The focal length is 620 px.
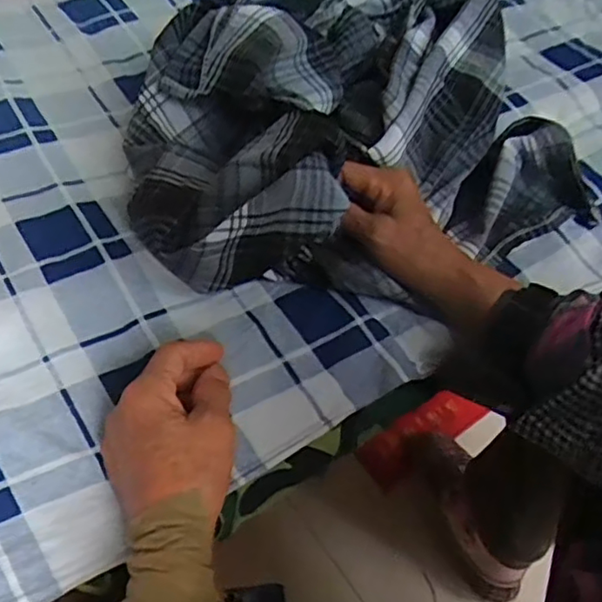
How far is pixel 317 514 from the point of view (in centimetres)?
88.3

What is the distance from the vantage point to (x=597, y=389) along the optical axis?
42.4cm

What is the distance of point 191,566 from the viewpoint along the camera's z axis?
0.301 meters

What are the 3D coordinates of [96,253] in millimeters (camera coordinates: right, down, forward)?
(-157, -36, 466)

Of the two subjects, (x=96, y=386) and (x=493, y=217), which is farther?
(x=493, y=217)

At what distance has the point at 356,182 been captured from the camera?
0.496m

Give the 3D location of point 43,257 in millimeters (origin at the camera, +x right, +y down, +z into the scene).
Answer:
(-195, -32, 459)

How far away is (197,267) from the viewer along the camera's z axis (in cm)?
42.6

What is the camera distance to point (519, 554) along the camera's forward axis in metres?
0.763

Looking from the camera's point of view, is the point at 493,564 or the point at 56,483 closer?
the point at 56,483

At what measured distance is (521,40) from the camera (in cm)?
73.7

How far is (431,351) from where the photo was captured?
489 millimetres

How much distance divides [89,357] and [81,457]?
2.84 inches

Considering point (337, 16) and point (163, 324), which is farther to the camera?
point (337, 16)

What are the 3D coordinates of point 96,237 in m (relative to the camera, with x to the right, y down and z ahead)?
(-0.160, -0.050, 0.476)

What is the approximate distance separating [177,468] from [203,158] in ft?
0.787

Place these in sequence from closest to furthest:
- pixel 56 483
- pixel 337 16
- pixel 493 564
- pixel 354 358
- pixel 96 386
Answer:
pixel 56 483, pixel 96 386, pixel 354 358, pixel 337 16, pixel 493 564

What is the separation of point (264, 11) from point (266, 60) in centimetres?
5.2

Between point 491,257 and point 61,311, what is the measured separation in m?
0.361

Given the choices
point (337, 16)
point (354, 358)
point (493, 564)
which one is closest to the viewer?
point (354, 358)

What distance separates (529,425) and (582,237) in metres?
0.204

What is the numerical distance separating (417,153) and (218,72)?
0.579 ft

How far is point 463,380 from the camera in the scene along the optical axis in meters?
0.478
